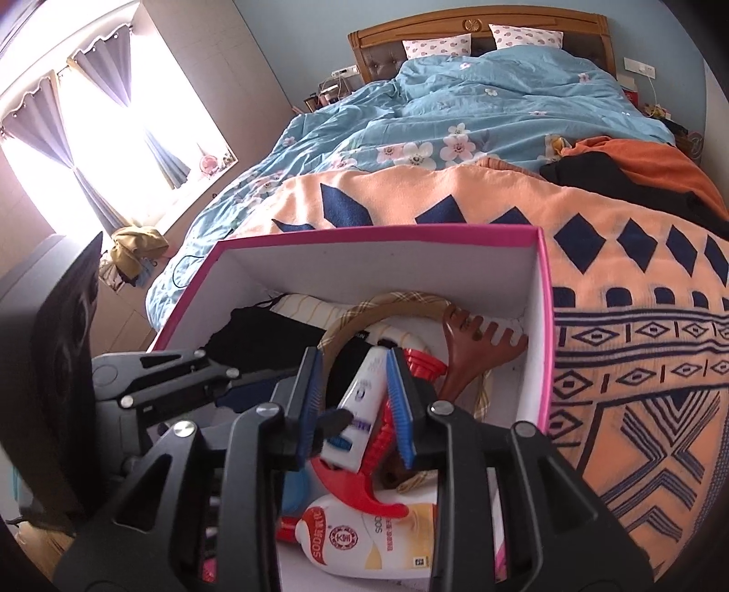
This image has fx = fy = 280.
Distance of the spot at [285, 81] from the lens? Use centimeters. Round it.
Around 206 cm.
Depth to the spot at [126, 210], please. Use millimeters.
Depth: 1614 mm.
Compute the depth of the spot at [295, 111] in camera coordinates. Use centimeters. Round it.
231 cm or so.
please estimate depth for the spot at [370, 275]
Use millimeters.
224 mm, roughly.
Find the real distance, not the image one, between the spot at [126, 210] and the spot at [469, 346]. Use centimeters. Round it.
245 cm
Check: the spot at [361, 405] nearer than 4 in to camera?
No
